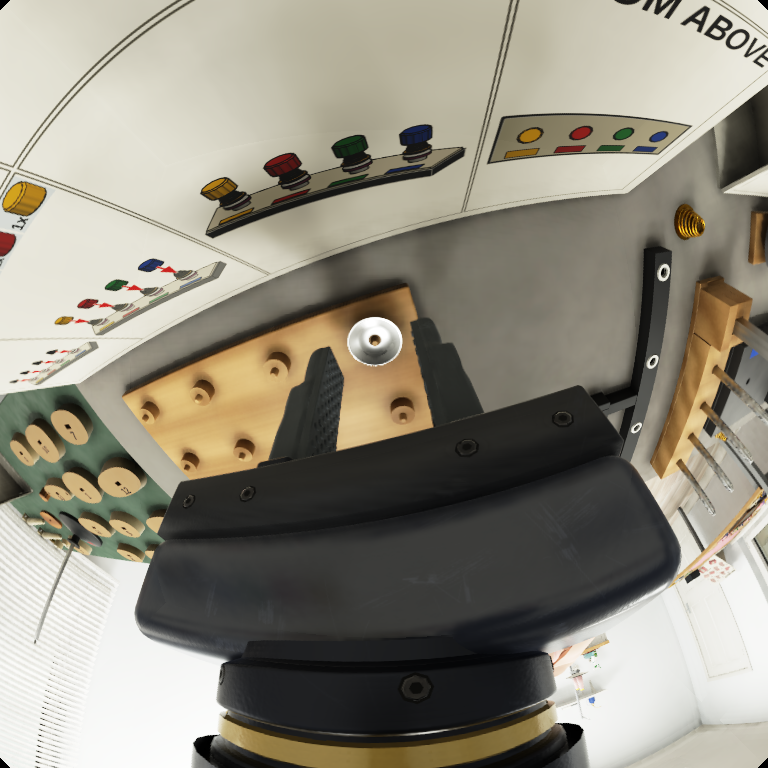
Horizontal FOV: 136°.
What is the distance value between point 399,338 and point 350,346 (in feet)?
0.084

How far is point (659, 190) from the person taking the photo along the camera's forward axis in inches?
5.01

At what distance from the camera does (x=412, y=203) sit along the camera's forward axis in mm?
118

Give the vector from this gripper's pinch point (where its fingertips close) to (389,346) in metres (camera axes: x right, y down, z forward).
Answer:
(0.007, -0.004, 0.015)

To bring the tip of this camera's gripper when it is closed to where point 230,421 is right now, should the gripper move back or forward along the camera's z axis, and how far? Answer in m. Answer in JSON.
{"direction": "forward", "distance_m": 0.054}

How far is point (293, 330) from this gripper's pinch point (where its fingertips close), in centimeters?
5.2

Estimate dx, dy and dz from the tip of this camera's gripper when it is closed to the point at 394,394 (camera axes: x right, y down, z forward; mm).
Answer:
(11, 23, 46)

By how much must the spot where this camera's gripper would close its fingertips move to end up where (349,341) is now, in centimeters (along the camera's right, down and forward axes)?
(-1.4, -0.6, 1.0)

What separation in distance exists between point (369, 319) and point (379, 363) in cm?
2.6

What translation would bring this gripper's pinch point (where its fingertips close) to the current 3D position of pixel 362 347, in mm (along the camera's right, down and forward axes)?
(-7, -3, 15)

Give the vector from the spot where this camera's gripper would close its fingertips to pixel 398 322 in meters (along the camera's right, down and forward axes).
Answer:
(0.012, -0.017, 0.018)

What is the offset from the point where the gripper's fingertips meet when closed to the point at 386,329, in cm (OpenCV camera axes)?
(0.5, -1.2, 1.0)

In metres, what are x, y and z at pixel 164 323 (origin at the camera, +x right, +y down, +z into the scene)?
(-0.130, -0.036, 0.158)

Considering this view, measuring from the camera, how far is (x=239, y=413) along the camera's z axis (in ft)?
0.675

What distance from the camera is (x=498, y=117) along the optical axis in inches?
2.61

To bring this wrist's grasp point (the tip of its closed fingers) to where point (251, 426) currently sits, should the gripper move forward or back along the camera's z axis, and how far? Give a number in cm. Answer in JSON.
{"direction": "forward", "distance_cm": 5.7}

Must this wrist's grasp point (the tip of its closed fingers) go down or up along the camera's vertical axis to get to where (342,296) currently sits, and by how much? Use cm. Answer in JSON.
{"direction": "up", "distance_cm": 3.2}

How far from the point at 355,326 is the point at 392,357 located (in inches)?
1.04

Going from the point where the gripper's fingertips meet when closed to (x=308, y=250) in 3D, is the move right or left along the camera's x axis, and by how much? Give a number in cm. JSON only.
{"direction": "left", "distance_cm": 3.1}

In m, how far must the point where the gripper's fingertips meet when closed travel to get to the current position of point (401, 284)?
0.041
